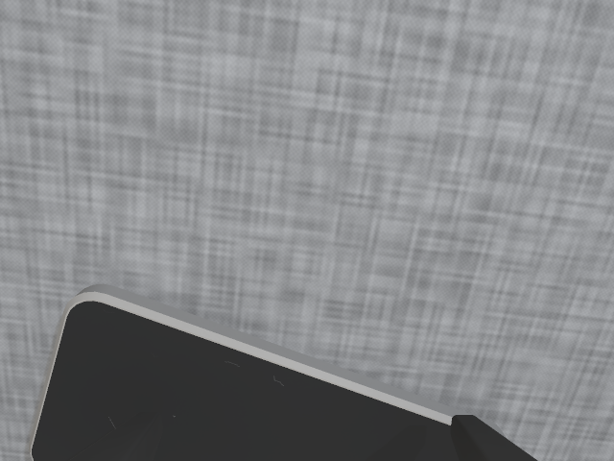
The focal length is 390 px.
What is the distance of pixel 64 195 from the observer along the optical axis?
0.351 feet

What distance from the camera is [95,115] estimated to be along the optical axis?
3.97 inches

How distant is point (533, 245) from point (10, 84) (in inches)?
5.75

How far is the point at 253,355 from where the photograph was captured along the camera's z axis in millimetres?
113

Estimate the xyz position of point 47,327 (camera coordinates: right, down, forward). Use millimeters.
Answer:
(-79, 29, 119)

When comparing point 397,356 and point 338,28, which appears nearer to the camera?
point 338,28

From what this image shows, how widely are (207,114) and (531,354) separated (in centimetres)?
12.0

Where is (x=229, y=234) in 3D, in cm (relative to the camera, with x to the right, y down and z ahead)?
(-2.2, 0.1, 11.0)

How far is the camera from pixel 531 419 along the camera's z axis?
0.425ft

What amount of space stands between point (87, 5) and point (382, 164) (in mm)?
82

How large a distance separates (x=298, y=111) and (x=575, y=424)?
135 millimetres

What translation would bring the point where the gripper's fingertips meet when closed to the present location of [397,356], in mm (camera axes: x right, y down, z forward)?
(29, -14, 13)

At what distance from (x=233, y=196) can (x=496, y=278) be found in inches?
3.13

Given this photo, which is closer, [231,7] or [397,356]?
[231,7]

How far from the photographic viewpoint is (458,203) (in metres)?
0.108

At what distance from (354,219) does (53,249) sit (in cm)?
8.6

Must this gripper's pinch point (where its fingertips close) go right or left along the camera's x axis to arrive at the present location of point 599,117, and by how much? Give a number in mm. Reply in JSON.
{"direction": "right", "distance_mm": 76}

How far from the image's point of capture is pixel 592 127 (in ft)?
0.335

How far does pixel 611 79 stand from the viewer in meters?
0.099

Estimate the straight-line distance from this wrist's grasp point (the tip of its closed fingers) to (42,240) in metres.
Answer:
0.091

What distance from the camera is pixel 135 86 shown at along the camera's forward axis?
99mm

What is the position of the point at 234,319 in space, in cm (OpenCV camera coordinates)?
(-2.2, 2.7, 11.8)

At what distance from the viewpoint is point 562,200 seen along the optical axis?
0.353ft
